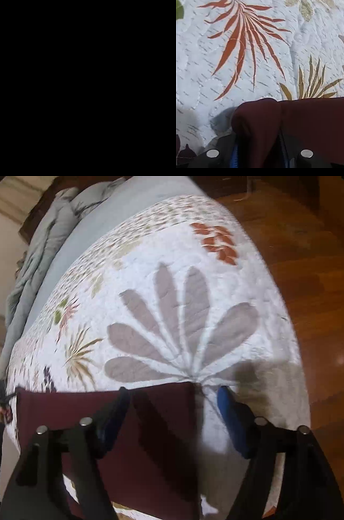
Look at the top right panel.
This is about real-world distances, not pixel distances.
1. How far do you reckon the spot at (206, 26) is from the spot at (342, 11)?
22.9 centimetres.
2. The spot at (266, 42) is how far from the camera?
15.4 centimetres.
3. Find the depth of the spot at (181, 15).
12.5 centimetres.
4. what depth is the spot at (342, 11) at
23.3 centimetres.
